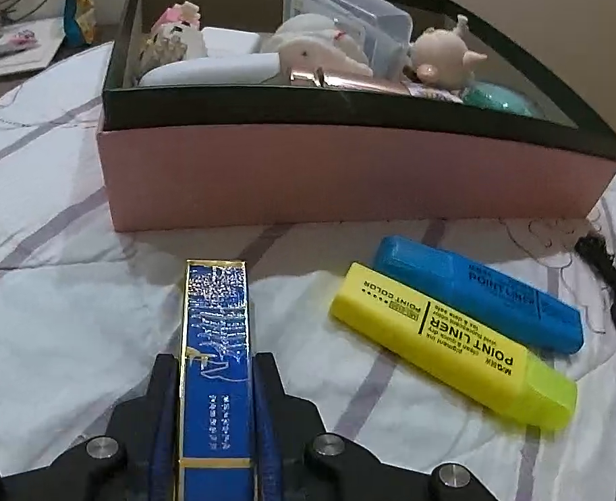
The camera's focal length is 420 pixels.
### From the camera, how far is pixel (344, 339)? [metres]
about 0.13 metres

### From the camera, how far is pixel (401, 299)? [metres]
about 0.14 metres

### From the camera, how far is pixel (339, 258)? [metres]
about 0.16 metres

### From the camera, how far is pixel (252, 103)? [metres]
about 0.12 metres

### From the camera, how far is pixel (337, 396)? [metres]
about 0.12 metres

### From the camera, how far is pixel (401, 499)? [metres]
about 0.07 metres

